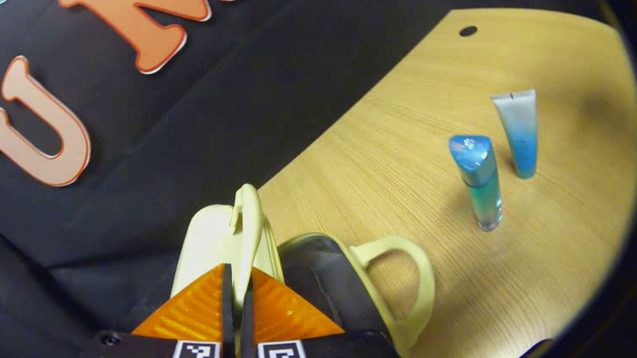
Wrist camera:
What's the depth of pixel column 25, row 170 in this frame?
Maybe 36.4 centimetres.

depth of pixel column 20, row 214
Its depth is about 40.8 centimetres.

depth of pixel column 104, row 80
Its depth is about 36.2 centimetres.

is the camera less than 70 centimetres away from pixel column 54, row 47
Yes.

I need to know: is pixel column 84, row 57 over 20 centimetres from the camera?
Yes.

